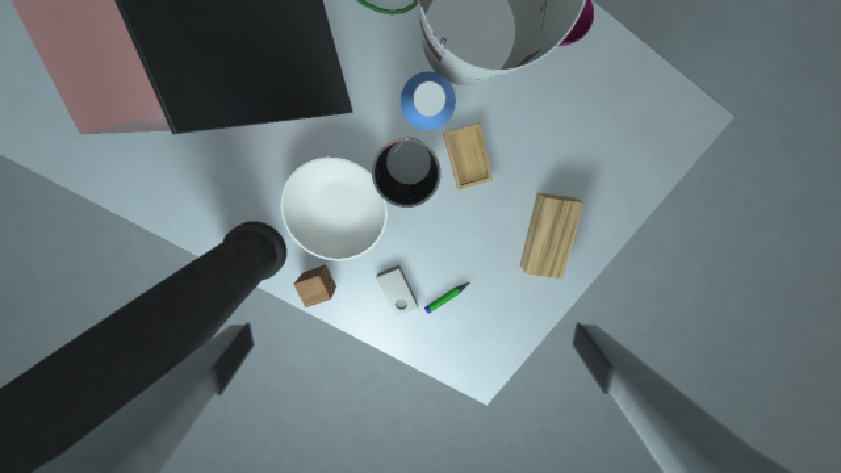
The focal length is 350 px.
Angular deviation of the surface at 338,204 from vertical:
90°
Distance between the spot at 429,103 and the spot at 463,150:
16.6 centimetres
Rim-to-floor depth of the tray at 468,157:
0.8 centimetres
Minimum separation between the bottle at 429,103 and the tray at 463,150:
1.3 centimetres
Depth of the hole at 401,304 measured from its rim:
0.7 centimetres
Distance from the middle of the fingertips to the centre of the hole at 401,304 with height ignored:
22.2 centimetres
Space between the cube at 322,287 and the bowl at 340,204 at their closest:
2.6 centimetres
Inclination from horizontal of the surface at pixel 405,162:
0°
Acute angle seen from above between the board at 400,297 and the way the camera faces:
22°
